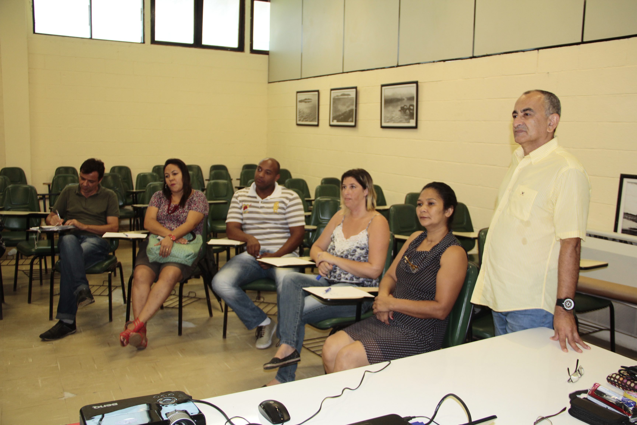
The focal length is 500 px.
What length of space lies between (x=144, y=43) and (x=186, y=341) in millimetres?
5987

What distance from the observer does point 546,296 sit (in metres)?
1.94

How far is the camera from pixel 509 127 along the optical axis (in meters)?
4.40

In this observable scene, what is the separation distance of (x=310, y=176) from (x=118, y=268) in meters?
3.60

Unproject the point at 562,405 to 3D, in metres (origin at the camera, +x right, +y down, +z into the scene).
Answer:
(0.68, 0.54, 1.39)

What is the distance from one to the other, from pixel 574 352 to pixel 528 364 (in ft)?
0.77

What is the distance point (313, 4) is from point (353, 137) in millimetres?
2320

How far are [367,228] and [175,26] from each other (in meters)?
6.61

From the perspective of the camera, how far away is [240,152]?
8883mm

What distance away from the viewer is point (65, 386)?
2.83 metres

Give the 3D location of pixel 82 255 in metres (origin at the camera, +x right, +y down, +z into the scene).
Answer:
(-1.73, 0.32, 3.66)

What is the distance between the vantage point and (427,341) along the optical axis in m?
2.24

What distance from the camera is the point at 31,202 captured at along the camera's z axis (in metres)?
4.73

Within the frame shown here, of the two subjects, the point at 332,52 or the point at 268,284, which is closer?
the point at 268,284

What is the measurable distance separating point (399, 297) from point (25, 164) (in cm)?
674

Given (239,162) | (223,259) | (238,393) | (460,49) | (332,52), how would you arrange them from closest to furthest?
(238,393) < (460,49) < (223,259) < (332,52) < (239,162)

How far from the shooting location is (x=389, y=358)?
2172mm

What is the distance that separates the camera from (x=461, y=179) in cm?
495

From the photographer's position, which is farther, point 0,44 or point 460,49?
point 0,44

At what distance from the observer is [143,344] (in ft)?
11.0

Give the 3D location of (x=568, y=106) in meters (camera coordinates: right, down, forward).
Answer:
(1.96, -0.83, 3.93)

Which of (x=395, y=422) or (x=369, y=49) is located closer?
(x=395, y=422)

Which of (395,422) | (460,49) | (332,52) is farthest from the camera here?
(332,52)
